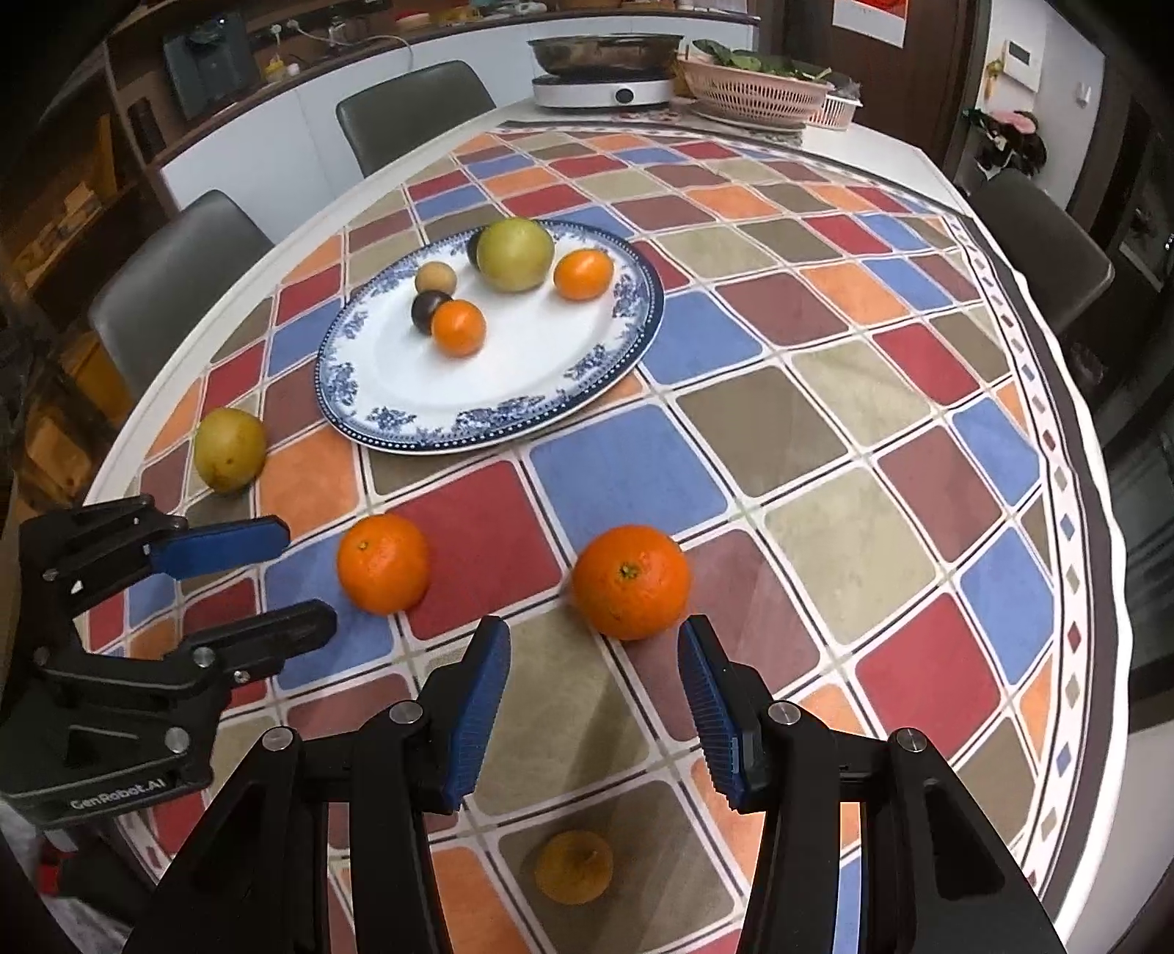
Estimate the orange seen at 629,581's real width, not how big it looks in the image. Use meters. Just the number.
0.039
camera to the orange seen at 629,581 distance pls
Use meters. Just the number.
0.142
Camera-wise, the dull yellow-brown fruit seen at 572,872 or the blue-and-white plate seen at 385,382, which is closer?
dull yellow-brown fruit
